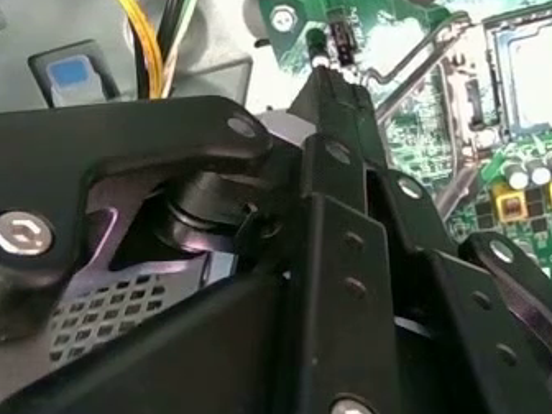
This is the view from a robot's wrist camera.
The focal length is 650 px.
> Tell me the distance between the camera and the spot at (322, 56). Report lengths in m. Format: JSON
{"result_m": 0.198}
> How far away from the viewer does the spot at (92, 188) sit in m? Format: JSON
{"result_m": 0.088}
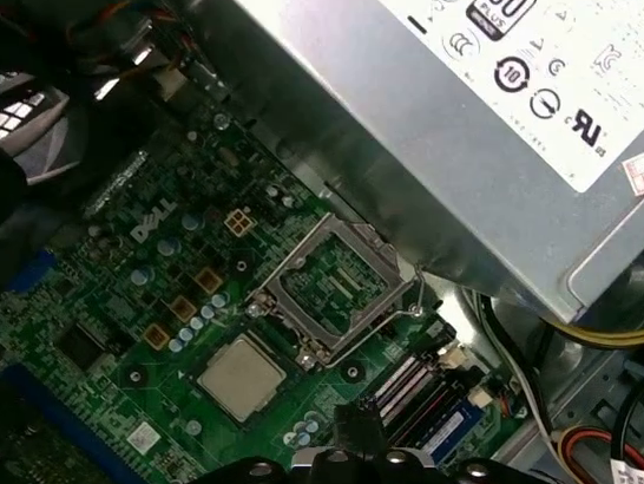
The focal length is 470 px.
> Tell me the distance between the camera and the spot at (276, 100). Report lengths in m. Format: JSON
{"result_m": 0.144}
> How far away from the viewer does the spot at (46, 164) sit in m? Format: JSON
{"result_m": 0.163}
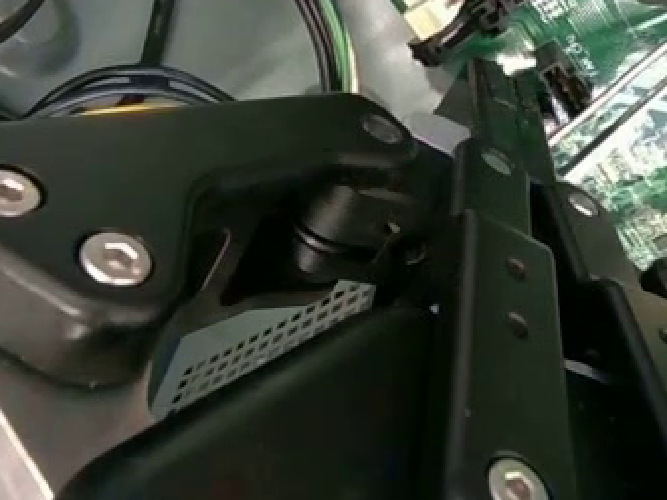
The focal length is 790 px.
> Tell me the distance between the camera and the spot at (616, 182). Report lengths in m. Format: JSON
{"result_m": 0.183}
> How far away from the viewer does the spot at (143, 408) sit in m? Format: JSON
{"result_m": 0.078}
